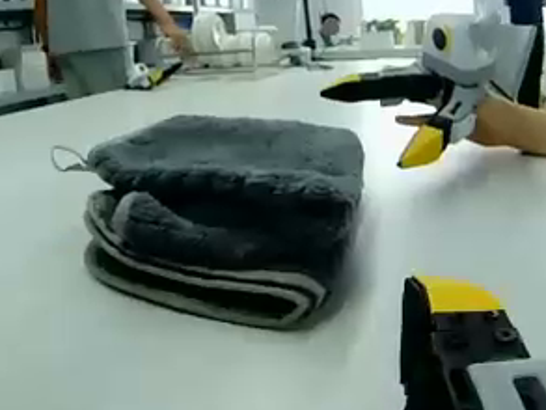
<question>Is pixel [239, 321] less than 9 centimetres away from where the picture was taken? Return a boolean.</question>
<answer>False</answer>
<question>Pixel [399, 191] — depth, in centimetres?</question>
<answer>35.8 centimetres.</answer>
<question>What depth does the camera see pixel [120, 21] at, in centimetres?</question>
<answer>157.4 centimetres.</answer>
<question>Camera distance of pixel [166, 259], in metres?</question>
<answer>0.212 metres.</answer>
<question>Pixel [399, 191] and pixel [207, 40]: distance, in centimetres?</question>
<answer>118.2 centimetres.</answer>
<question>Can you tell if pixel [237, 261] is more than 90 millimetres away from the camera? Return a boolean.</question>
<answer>True</answer>
